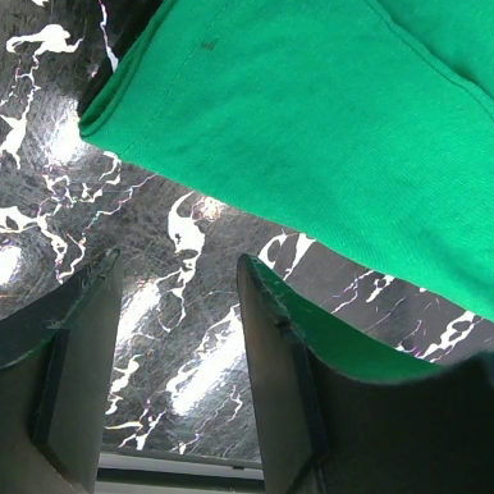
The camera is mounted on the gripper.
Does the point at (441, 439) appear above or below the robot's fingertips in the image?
Below
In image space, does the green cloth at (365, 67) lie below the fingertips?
No
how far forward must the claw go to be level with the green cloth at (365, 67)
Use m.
0.082
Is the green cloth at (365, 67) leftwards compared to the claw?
No
